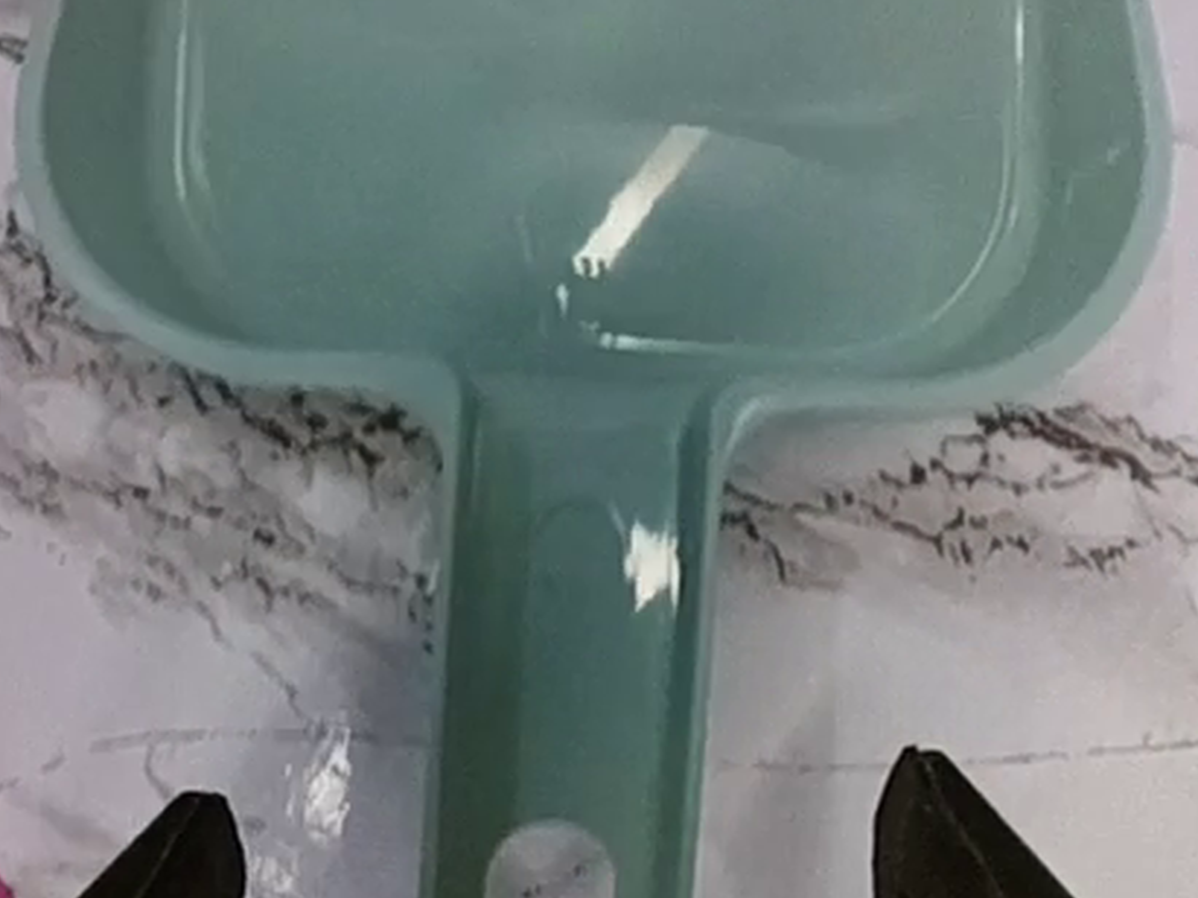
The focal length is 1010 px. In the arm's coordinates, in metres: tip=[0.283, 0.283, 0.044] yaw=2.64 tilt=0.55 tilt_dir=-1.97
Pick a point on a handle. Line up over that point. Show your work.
Handle: at (572, 715)
Where the gripper would land: (537, 755)
Gap right in the image ~ 0.004 m
Gap up in the image ~ 0.006 m
Image right, in the arm's axes = (cos(yaw), sin(yaw)) = (cos(2.64), sin(2.64)) = (-0.877, 0.481)
Image up, in the arm's axes = (-sin(yaw), cos(yaw)) = (-0.481, -0.877)
Move = gap right * image right + gap up * image up = 0.004 * (-0.877, 0.481) + 0.006 * (-0.481, -0.877) = (-0.006, -0.003) m
Goal = tip + move = (0.283, 0.283) + (-0.006, -0.003) = (0.277, 0.280) m
Distance to move = sqrt((-0.006)**2 + (-0.003)**2) = 0.007 m
Lined up before the move (within 0.02 m)? 0.007 < 0.02, so yes
